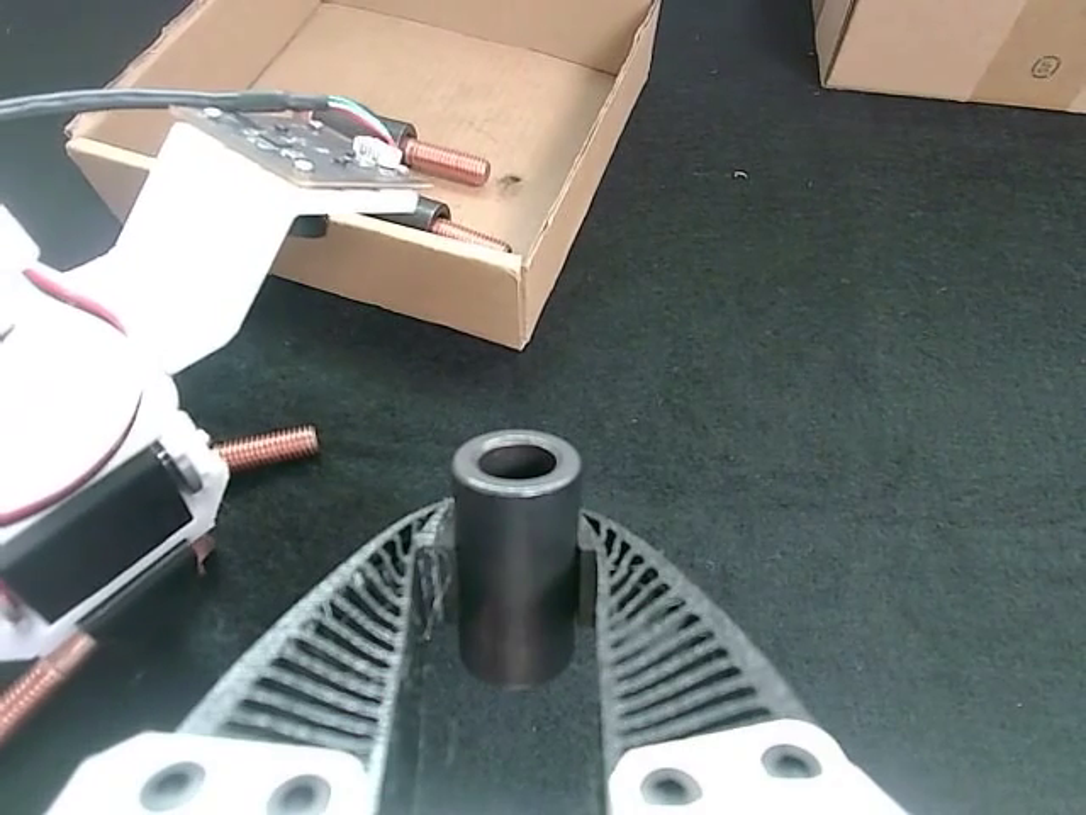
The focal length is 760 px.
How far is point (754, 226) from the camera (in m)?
0.290
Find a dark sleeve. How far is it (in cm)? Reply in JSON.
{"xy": [513, 601], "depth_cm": 11.8}
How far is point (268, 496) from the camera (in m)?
0.227
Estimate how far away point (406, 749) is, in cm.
9.1
